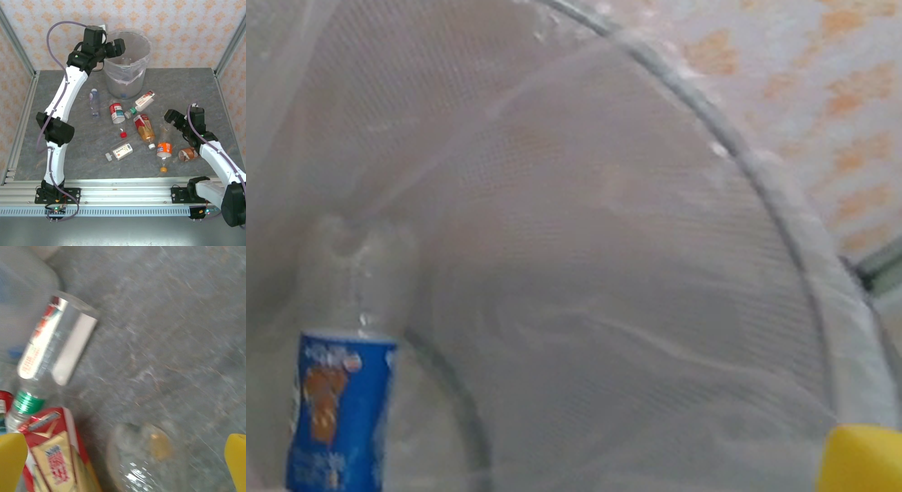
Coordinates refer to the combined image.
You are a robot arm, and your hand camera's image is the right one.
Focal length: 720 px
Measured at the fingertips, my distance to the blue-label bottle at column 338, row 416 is 0.267 metres.
